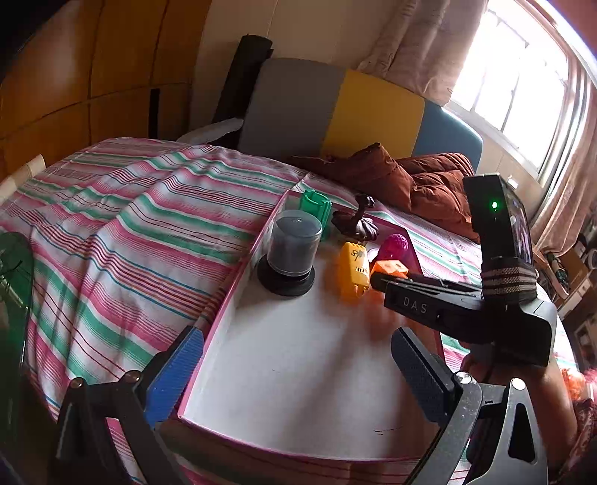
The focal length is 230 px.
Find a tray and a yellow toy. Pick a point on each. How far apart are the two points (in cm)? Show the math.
Tray: at (301, 376), depth: about 16.0 cm
Yellow toy: at (353, 263), depth: about 22.3 cm
Difference in the image plane: about 10.1 cm
Depth difference = 22.3 - 16.0 = 6.3 cm
Straight-line distance = sqrt(difference in the image plane^2 + depth difference^2) = sqrt(10.1^2 + 6.3^2) = 11.9 cm
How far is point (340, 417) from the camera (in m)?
0.14
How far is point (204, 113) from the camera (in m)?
1.12
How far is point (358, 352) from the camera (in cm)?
18.4
